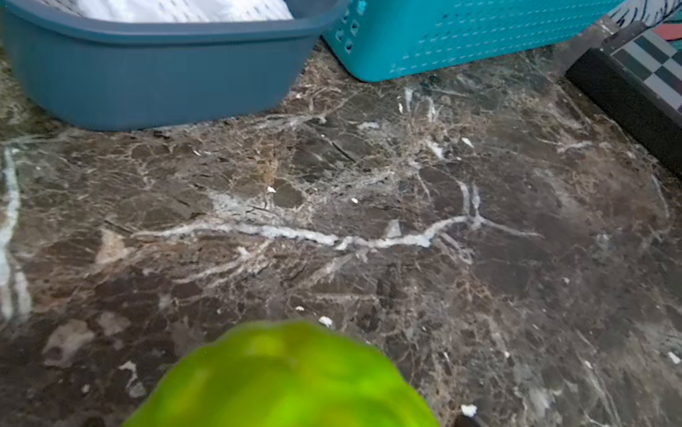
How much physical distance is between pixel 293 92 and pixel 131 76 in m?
0.12

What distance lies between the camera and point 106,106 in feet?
0.53

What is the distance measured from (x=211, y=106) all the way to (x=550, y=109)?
28.9 cm

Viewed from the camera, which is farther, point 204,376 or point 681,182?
point 681,182

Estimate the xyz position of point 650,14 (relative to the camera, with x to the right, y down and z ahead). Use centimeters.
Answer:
(37.6, -23.2, 58.5)

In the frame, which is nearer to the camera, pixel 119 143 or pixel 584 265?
pixel 119 143

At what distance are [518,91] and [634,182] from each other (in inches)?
4.15

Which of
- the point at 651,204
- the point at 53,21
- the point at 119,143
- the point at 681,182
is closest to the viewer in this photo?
the point at 53,21

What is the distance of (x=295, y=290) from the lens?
0.19 m

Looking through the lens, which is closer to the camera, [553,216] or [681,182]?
[553,216]

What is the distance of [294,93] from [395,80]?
8.4 cm

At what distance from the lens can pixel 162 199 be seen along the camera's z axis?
0.18 m

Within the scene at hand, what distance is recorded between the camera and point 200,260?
174mm

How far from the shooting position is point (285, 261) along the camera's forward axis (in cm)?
19.2

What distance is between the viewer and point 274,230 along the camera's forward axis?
198 mm

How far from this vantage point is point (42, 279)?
143mm

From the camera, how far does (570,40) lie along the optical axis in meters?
0.47

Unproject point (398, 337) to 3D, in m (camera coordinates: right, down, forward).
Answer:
(0.023, 0.052, 0.198)

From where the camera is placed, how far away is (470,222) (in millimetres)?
259

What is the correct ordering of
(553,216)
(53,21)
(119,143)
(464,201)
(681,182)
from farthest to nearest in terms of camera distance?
(681,182), (553,216), (464,201), (119,143), (53,21)

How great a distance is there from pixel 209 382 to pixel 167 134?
0.16 meters

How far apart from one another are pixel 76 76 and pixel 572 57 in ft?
1.47

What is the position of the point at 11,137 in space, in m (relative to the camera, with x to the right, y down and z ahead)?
(-0.142, -0.030, 0.162)
